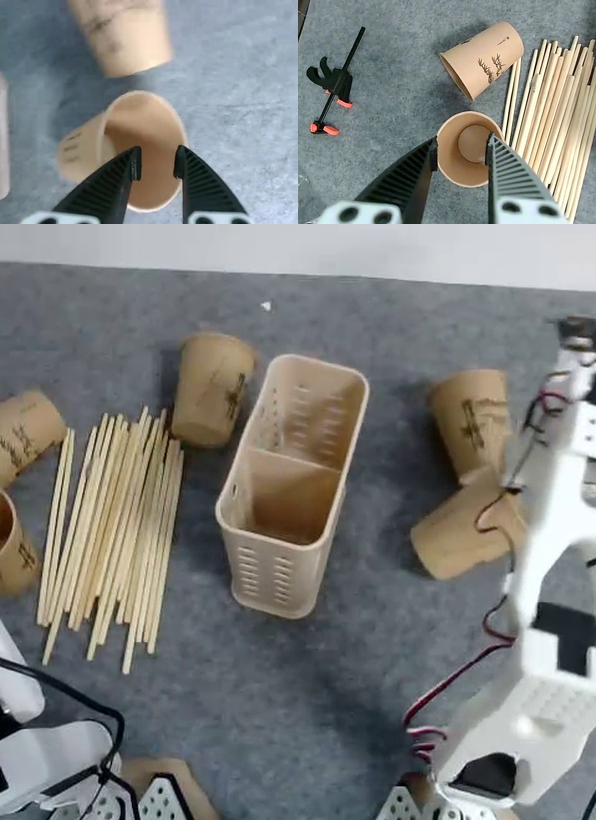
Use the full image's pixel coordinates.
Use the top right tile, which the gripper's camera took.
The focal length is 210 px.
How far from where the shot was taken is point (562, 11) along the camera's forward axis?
0.939ft

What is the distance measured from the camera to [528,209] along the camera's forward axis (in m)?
0.073

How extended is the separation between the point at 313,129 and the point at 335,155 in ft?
0.177

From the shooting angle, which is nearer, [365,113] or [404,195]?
[404,195]

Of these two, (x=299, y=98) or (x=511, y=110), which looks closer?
(x=511, y=110)

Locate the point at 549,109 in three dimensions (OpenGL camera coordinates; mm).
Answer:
(133, 2, -274)

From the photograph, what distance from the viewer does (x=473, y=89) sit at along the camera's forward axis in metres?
0.247

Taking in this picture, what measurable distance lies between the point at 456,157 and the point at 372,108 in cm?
16.0

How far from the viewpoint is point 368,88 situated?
1.121 feet

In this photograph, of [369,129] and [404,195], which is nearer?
[404,195]

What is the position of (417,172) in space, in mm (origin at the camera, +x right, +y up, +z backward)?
(-14, -30, -104)

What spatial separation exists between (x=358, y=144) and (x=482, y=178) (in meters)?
0.214

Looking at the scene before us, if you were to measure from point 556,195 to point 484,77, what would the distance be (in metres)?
0.171

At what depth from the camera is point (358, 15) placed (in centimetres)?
36.0

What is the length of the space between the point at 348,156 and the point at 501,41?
283 millimetres

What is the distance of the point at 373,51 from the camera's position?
0.346 metres

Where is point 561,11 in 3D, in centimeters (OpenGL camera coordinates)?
(15.6, 13.7, -28.6)

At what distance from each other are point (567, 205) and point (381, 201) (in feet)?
0.856

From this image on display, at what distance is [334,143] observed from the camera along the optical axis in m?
0.345

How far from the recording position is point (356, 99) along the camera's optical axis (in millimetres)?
344

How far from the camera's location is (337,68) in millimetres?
344

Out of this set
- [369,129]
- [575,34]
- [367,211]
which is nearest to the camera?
[367,211]

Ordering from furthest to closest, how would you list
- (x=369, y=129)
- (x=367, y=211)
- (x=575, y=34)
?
1. (x=369, y=129)
2. (x=575, y=34)
3. (x=367, y=211)
